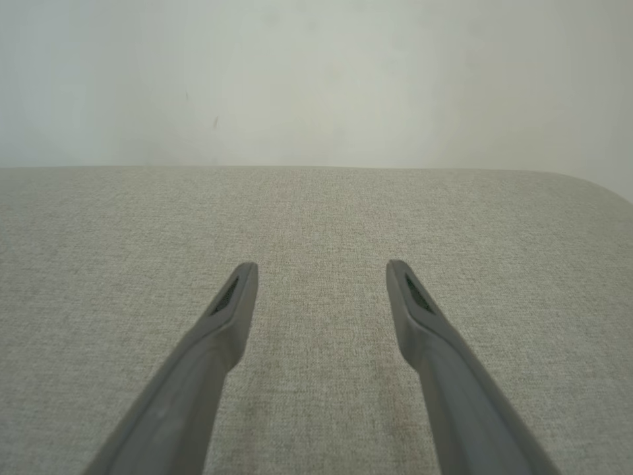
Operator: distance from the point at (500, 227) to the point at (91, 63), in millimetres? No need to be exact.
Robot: 542
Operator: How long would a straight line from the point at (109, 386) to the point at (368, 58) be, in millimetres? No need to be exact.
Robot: 451
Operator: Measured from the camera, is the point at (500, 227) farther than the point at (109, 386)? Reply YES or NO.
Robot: YES
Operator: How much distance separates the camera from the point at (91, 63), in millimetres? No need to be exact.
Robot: 456
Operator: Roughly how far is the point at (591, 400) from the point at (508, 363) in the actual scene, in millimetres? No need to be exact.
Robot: 37
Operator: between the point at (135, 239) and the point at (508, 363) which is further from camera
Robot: point at (135, 239)
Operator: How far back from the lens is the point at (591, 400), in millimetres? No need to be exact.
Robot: 127
